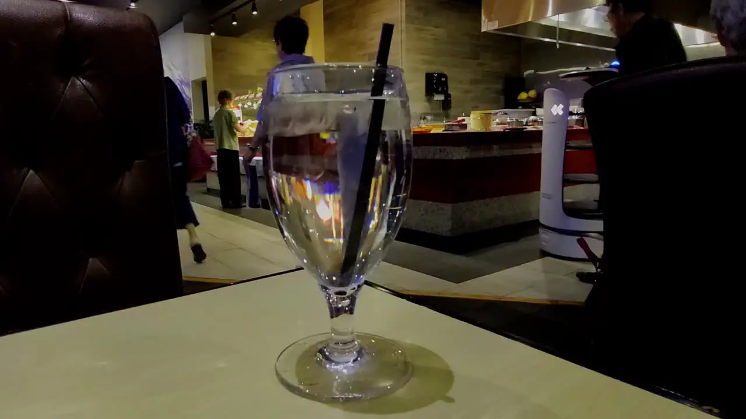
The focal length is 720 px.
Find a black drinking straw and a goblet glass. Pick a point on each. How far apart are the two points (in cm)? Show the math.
Black drinking straw: at (369, 151), depth ≈ 37.9 cm
Goblet glass: at (333, 207), depth ≈ 38.0 cm
Offset across the image ≈ 3.5 cm
Depth offset = 38.0 - 37.9 = 0.1 cm
Total distance = √(offset across the image² + depth offset²) = √(3.5² + 0.1²) = 3.5 cm
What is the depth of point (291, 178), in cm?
38.2
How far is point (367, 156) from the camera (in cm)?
37.9
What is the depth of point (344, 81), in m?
0.382
